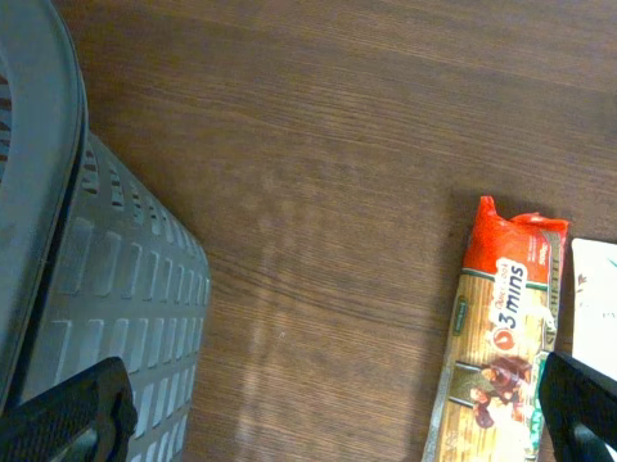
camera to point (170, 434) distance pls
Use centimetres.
roughly 31.7 centimetres
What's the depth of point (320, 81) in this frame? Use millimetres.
roughly 429 millimetres
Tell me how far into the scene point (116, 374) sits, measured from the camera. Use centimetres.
roughly 9.3 centimetres
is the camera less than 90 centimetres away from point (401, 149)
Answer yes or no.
yes
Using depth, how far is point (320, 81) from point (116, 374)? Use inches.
roughly 15.2 inches
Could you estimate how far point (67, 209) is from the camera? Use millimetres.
roughly 130 millimetres
